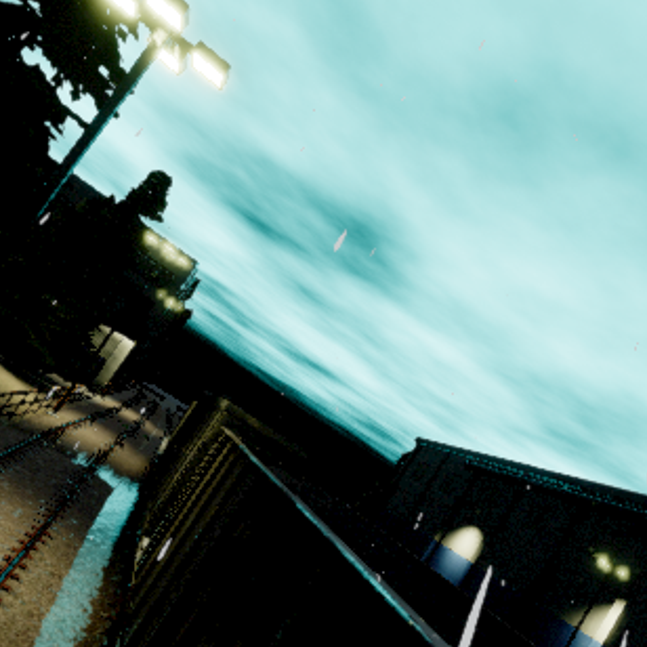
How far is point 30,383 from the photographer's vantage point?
40651 mm

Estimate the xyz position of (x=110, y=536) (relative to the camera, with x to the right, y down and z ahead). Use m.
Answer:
(-5.80, 6.05, 18.63)

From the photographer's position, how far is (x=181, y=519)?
1022cm

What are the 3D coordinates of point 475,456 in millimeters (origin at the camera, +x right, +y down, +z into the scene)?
(17056, 15073, 71373)

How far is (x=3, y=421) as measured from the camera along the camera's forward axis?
25.9 metres

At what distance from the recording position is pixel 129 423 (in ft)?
167

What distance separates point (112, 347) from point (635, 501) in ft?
144

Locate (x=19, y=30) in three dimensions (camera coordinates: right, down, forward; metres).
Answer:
(-7.76, -7.35, 20.49)

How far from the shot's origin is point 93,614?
12.6 metres

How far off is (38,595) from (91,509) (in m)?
8.45

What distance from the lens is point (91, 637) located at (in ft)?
38.0

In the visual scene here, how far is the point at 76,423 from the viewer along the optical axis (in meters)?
34.6

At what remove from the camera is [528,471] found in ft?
197

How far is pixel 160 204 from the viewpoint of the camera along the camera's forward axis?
44.4 m
